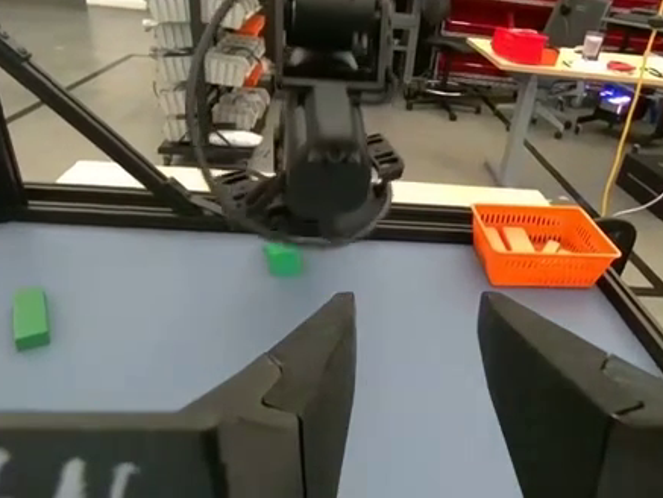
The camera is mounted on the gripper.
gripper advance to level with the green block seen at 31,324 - 27.3 centimeters
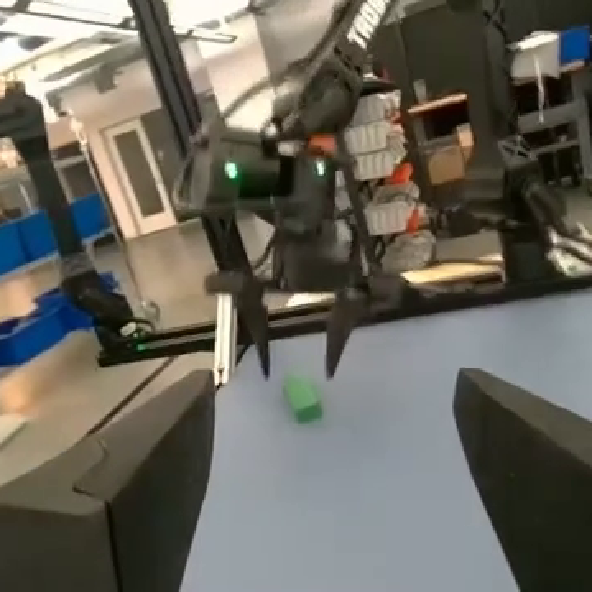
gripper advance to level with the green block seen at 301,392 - 36.9 centimeters
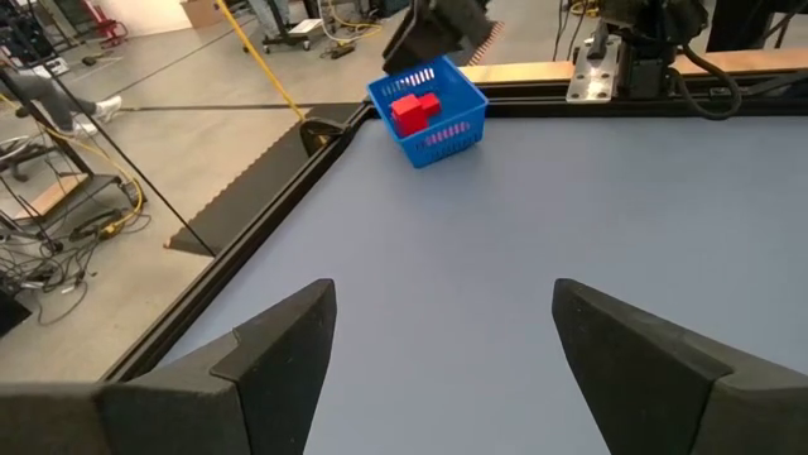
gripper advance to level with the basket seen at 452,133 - 38.7 centimeters
